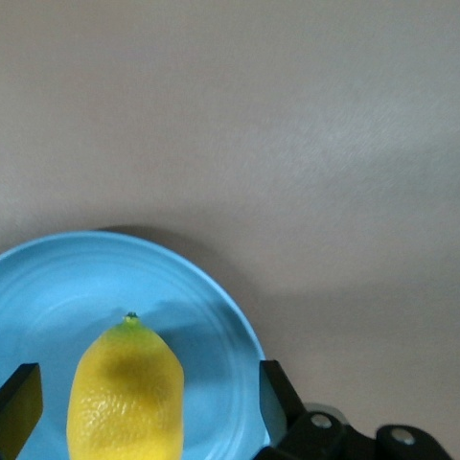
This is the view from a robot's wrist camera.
> how far ahead of the gripper tips is the blue plate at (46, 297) along its axis
(in cm)
around 6.0 cm
> What distance lies between the lemon and the tips of the gripper? (in cm)
around 2.3 cm
> Please tell me how far I should go up or down in the gripper's own frame to center on the blue plate. (in cm)
1.3 cm up
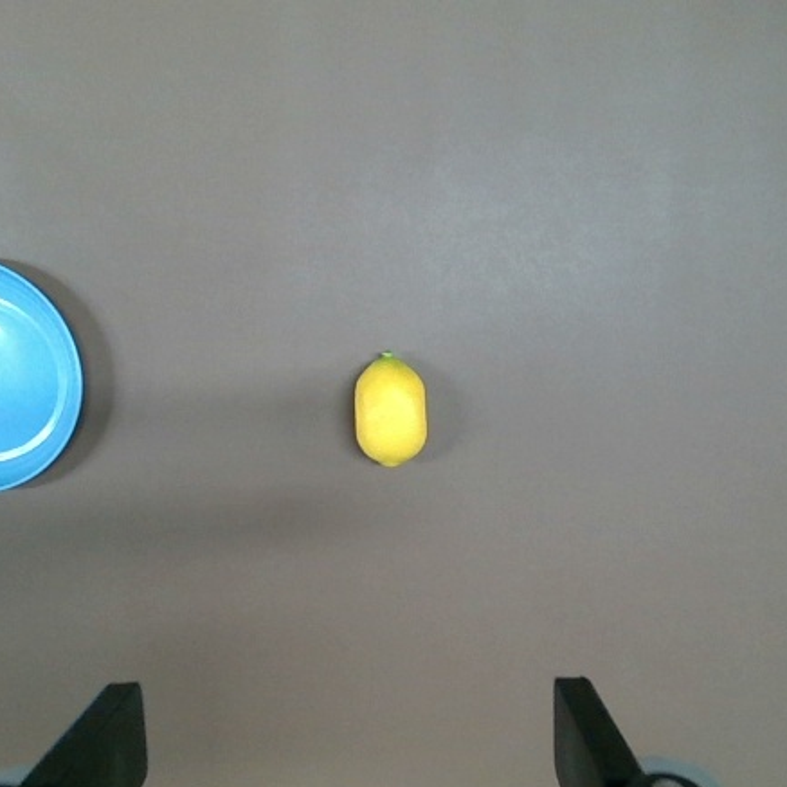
> how far ahead of the gripper tips is the yellow lemon along its axis
(in cm)
around 38.2 cm
> Please tell me how far I should go up or down in the gripper's own frame to center on the yellow lemon. (in cm)
5.2 cm up
